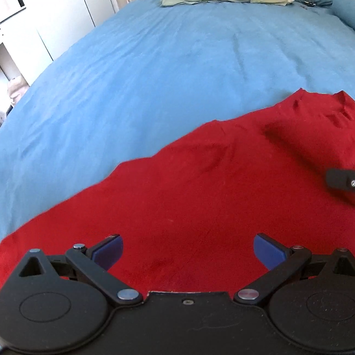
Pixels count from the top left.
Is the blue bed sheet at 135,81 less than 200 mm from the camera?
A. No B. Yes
A
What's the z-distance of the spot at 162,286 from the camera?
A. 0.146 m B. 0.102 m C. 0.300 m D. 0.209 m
A
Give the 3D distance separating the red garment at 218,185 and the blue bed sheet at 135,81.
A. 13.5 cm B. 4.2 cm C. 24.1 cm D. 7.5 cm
C
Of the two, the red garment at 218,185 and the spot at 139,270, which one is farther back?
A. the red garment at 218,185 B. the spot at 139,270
A
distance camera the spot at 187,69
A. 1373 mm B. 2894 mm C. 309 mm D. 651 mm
C
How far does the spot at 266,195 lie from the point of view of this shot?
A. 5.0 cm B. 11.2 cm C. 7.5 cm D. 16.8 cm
D
